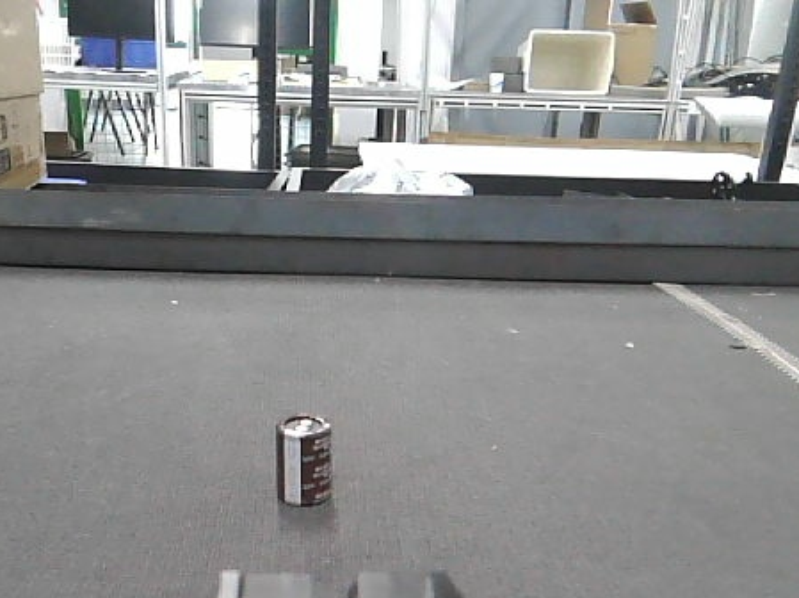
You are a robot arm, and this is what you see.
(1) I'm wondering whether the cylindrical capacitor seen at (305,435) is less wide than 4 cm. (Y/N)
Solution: Y.
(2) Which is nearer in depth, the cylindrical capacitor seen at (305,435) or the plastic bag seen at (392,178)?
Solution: The cylindrical capacitor.
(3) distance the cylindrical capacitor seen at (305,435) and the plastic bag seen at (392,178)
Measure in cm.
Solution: 127.7 cm.
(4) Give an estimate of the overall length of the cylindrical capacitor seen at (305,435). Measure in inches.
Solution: 1.9 in.
